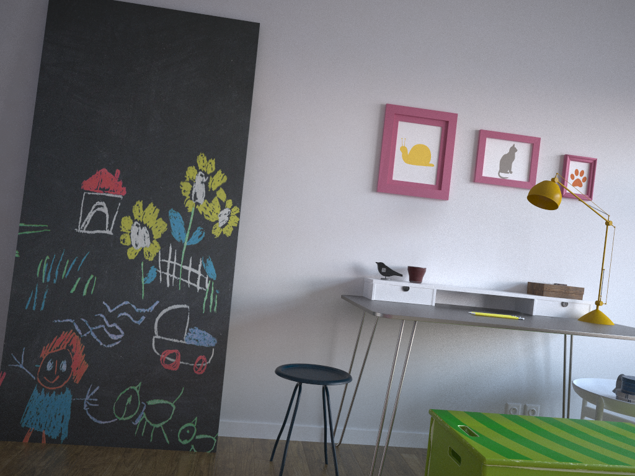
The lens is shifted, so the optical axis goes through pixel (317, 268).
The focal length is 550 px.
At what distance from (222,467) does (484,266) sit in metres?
1.61

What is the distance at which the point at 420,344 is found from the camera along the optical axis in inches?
111

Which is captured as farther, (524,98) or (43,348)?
(524,98)

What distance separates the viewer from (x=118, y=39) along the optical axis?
253cm

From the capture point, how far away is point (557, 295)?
107 inches

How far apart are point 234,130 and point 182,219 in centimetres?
48

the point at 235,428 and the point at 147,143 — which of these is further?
the point at 235,428

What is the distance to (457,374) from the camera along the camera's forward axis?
2.85 m

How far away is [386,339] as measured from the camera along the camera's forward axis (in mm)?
2797

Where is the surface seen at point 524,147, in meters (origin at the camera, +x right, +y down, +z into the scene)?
(1.07, -0.63, 2.84)

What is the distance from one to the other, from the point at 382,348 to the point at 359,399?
29 centimetres

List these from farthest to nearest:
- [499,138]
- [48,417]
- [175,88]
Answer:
[499,138] → [175,88] → [48,417]

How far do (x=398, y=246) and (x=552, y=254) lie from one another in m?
0.83

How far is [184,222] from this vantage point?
2522 millimetres

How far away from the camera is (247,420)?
272 cm

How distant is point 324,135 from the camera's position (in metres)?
2.72

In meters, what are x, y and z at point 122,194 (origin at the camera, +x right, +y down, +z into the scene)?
(-0.89, -0.34, 2.49)

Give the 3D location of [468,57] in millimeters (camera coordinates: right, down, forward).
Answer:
(769, -1071, 2795)

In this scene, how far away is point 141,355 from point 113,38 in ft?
4.78

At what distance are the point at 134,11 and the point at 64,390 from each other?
1756 mm

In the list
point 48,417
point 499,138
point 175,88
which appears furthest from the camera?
point 499,138

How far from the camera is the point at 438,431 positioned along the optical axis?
76.6 inches

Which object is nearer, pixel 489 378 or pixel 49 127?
pixel 49 127
